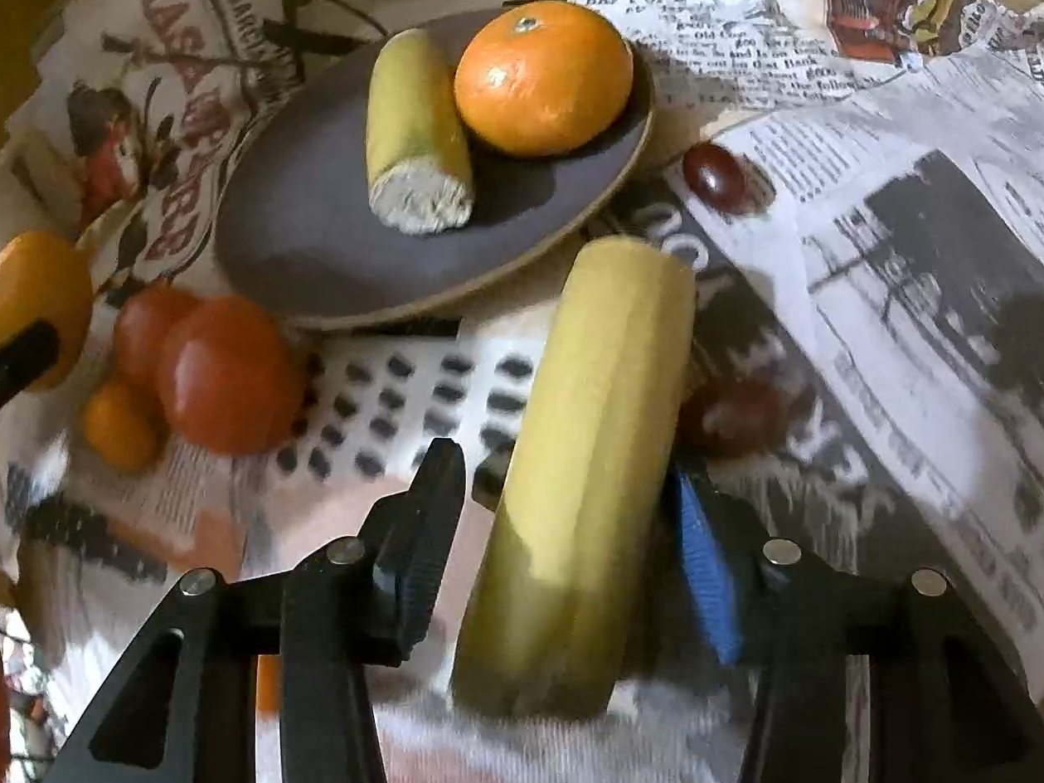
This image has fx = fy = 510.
Prompt: Is the long banana at <587, 444> or is the mandarin at <546, 80> the farther one from the camera?
Response: mandarin

Prompt: Any idea how wide the long banana at <587, 444> is? Measure in cm.
Response: 3.2

Prompt: I'm wondering how far the mandarin at <546, 80> is from the long banana at <587, 444>. Measure in cm.
Response: 11.3

